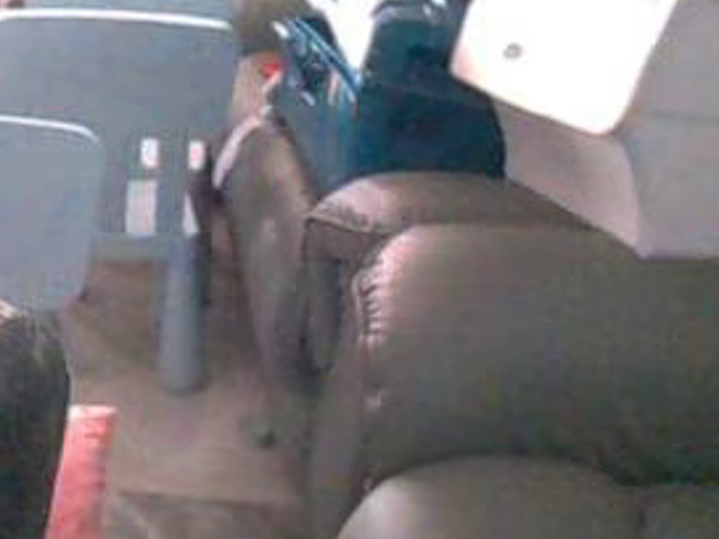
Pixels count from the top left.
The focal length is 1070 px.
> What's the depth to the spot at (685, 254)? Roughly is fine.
about 105 cm
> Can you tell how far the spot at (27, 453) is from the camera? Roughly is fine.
about 9 cm
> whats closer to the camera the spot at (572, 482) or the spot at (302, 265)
the spot at (572, 482)
